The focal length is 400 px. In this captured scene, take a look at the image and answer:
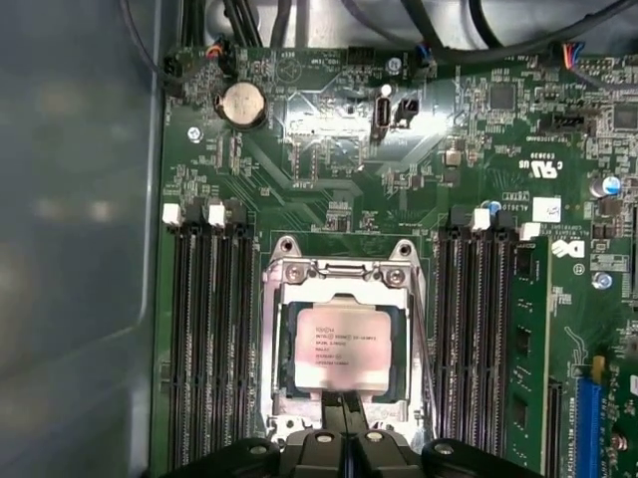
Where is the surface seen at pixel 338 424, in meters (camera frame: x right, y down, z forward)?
(0.006, 0.058, 0.125)

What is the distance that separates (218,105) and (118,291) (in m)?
0.095

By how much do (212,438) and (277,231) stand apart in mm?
103

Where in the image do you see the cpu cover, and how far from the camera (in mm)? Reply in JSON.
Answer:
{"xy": [344, 272], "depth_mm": 182}

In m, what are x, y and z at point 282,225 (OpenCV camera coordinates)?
(-0.018, -0.009, 0.189)

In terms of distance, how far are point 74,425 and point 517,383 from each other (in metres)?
0.177

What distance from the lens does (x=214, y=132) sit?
0.625 ft

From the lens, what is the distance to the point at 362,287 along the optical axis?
18.0cm

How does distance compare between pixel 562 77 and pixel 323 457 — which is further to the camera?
pixel 562 77

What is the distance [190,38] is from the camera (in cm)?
20.7

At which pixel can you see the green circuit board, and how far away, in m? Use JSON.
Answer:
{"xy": [329, 165], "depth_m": 0.189}

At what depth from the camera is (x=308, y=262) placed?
18.3 cm

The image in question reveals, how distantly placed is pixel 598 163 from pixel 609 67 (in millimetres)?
46

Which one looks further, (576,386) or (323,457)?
(576,386)

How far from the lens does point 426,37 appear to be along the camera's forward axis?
6.37 inches

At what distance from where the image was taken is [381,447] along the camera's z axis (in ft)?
0.339

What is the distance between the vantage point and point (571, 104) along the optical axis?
18.5 centimetres

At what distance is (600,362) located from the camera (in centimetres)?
17.3

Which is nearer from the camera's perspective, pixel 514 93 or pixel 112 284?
pixel 112 284
